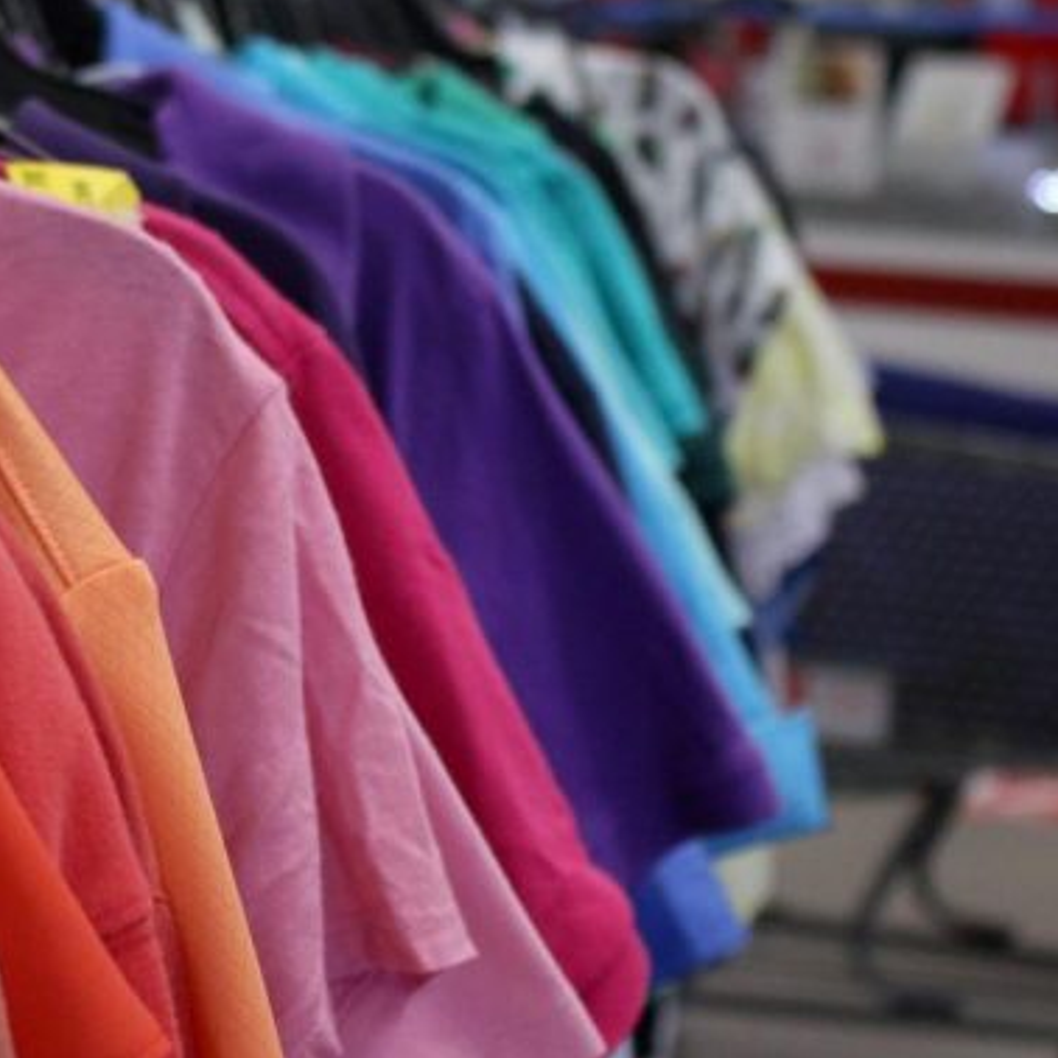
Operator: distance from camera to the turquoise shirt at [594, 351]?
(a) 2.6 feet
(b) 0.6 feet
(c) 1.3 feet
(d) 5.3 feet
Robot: d
